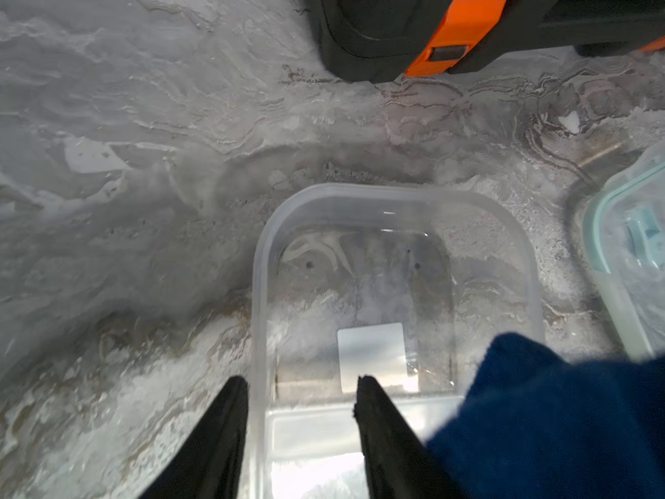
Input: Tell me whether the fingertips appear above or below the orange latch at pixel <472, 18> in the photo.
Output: below
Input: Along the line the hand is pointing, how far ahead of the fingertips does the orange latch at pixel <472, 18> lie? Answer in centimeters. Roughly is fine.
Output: 12 centimeters
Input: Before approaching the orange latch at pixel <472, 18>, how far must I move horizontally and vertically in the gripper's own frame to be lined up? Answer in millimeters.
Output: 92 millimeters right; 119 millimeters up
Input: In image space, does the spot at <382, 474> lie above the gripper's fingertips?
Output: no
